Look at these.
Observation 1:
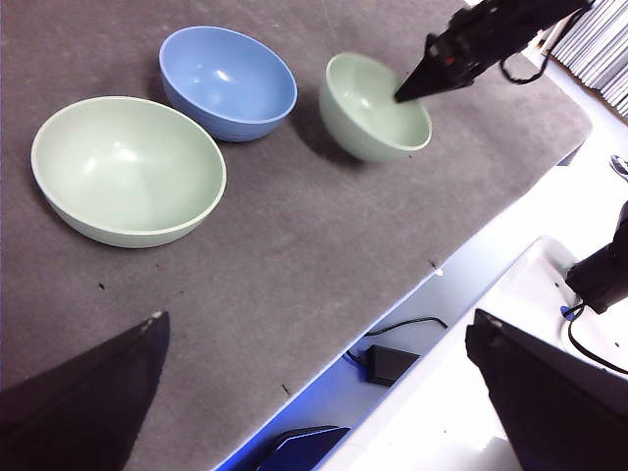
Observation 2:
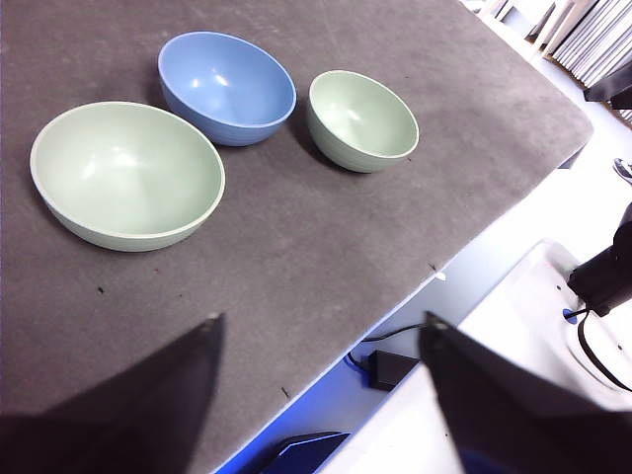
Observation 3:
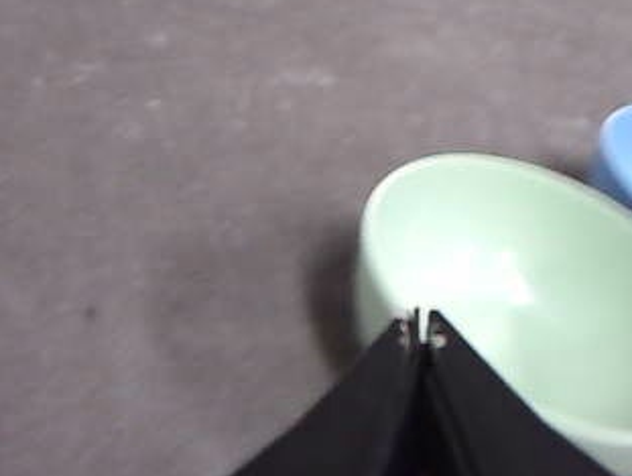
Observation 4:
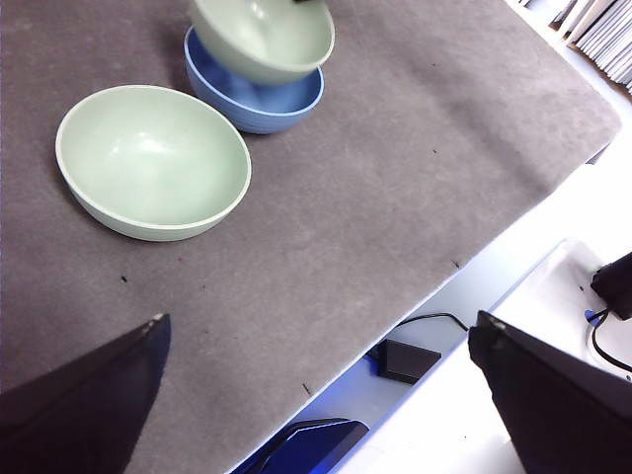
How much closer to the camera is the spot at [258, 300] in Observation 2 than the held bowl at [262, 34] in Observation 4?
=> 0.098 meters
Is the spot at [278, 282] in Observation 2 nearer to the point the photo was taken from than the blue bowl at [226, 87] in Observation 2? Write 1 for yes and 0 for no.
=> 1
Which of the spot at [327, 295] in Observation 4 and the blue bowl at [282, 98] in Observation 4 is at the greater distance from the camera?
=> The blue bowl at [282, 98] in Observation 4
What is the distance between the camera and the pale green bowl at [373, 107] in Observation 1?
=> 0.561 meters
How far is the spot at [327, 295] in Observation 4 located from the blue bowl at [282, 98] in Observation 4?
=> 0.229 meters
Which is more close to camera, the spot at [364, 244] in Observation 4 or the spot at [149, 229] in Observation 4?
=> The spot at [149, 229] in Observation 4
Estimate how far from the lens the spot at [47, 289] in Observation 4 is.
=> 0.311 meters
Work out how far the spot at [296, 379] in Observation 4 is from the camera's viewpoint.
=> 0.344 meters
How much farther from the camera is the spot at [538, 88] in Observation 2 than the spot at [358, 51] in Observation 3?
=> 0.337 meters
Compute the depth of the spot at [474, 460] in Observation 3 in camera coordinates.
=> 0.090 meters
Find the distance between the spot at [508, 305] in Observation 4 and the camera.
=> 0.473 meters
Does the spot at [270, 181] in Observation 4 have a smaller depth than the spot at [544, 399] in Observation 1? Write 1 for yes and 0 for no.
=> 0
